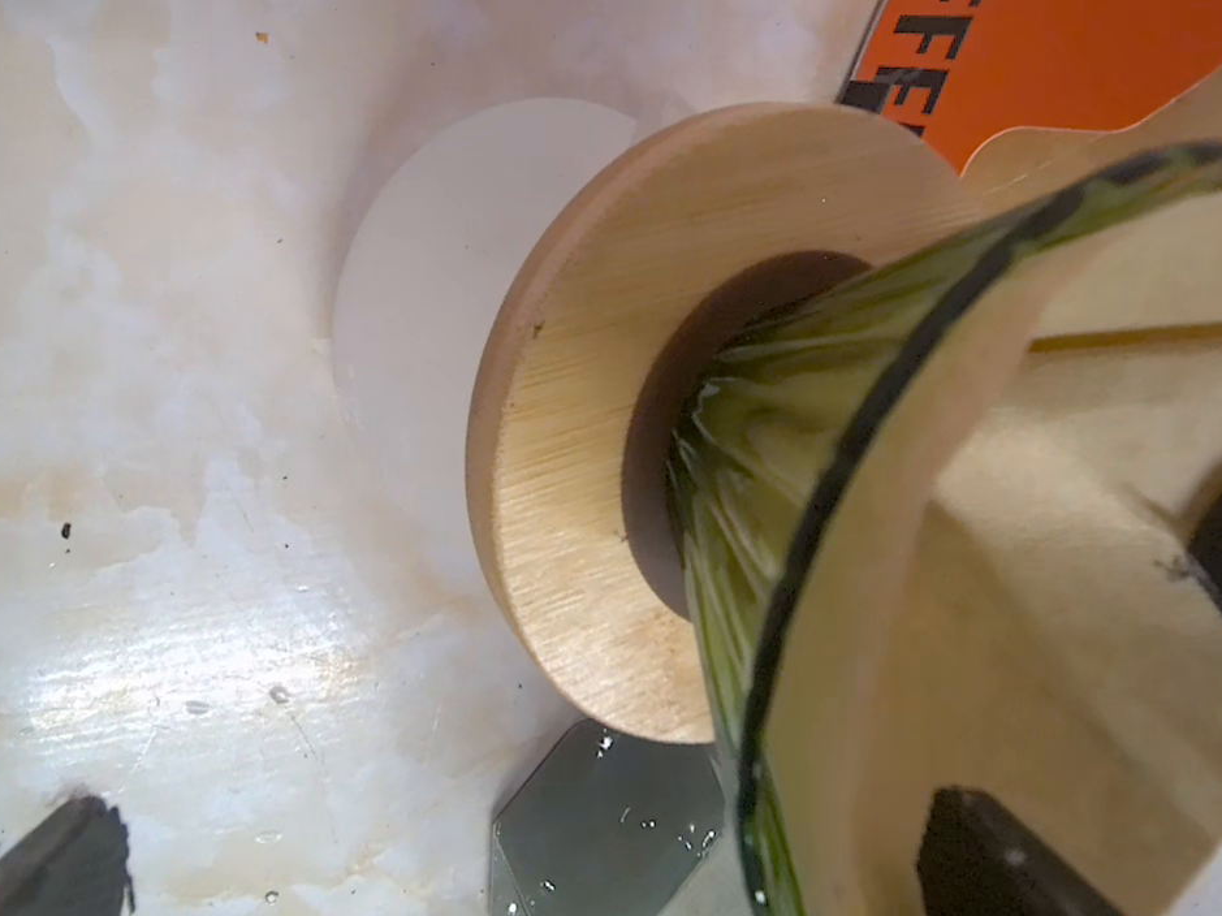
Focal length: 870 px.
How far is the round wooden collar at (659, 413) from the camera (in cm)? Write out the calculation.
True size ~ 8.7 cm
Opposite edges: (533, 659), (819, 104)
Size in the image = sqrt((819 - 533)**2 + (659 - 104)**2) = 624 px
Distance = focal length * true size / size in the image = 870 * 8.7 / 624 = 12.1 cm
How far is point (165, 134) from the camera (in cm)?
18.2
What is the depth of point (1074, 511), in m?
0.122
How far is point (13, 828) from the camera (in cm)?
20.6
